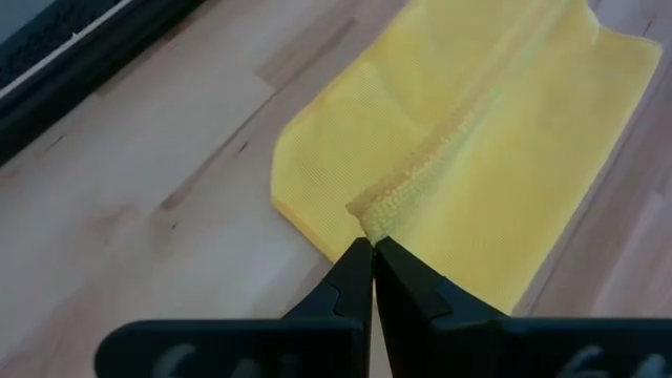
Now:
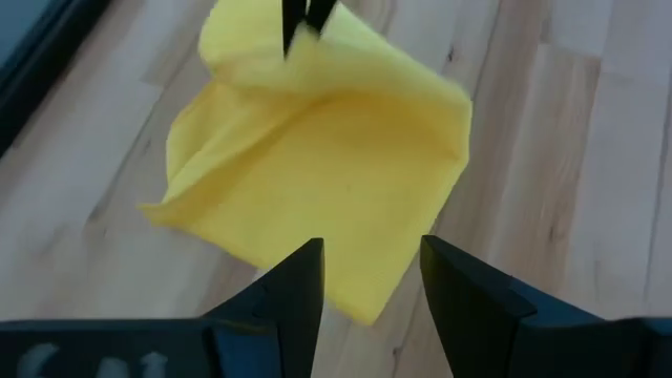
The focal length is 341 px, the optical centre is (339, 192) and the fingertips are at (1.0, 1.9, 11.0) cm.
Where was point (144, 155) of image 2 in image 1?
[238, 157]
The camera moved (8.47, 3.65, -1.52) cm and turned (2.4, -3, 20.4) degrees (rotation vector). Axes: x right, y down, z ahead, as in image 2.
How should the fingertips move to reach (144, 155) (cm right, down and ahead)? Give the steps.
Same point in image 1: (238, 157)
Lens distortion: small
With the camera's turn undone = (238, 157) rotated by (-2.4, 3, -20.4) degrees = (254, 205)
Shift in x = 254 − 144 = 110 px
Pixels from centre = 254 − 339 = -85 px
Depth = (focal length × move right − pixels from centre × move ahead) / shift = (341 × 8.47 − (-85) × (-1.52)) / 110 = (2888.27 − 129.2) / 110 = 2759.07 / 110 = 25.1 cm
Right of the camera = (x − centre x) × depth / focal length = (144 − 339) × 25.1 / 341 = -14.4 cm
Down from the camera = (y − centre y) × depth / focal length = (155 − 192) × 25.1 / 341 = -2.7 cm
Offset = (right, down, depth) − fingertips = (-14.4, -2.7, 25.1) − (1.0, 1.9, 11.0) = (-15.4, -4.6, 14.1) cm
Between the fingers? no
